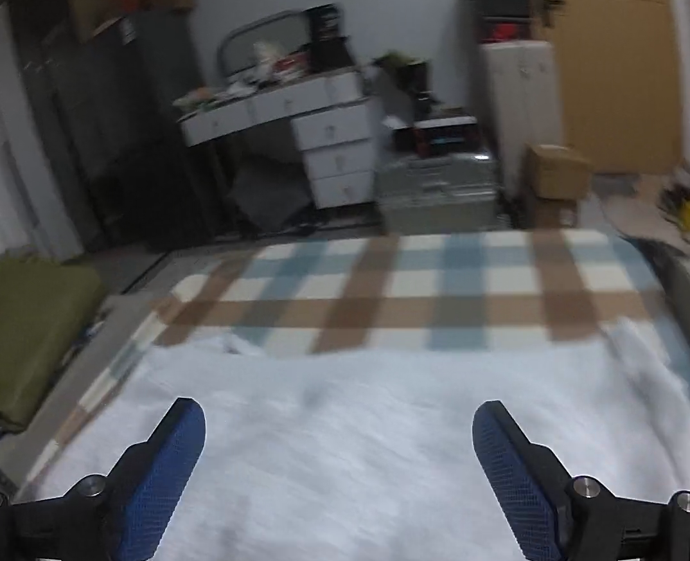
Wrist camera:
What distance is the spot at (x=536, y=529) from the camera at in centimeters? Roughly is fine. -> Approximately 7 cm.
Calculate the distance from the spot at (x=536, y=529) to the spot at (x=523, y=489). Use centimeters. Roughly is fine. -> Approximately 1 cm.
Can you tell if the spot at (x=552, y=471) is more than 4 cm away from the camera? -> Yes.
how far away is the spot at (x=72, y=509) from the camera in this shot
Use centimeters. Roughly is fine. -> Approximately 6 cm.
